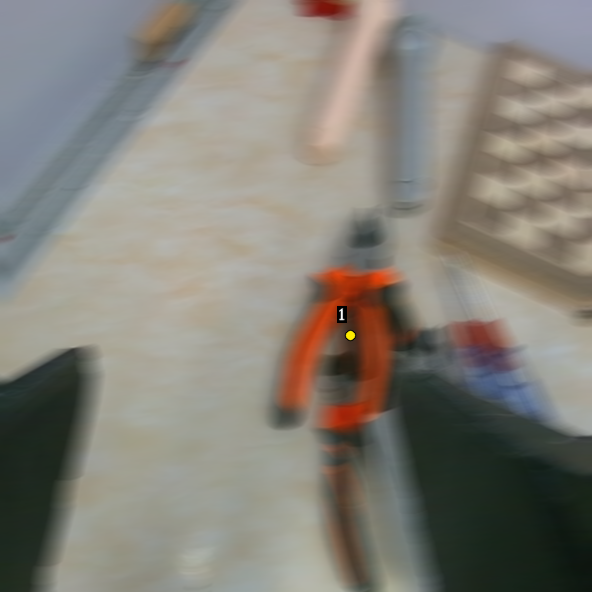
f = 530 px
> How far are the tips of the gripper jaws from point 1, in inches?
10.1in
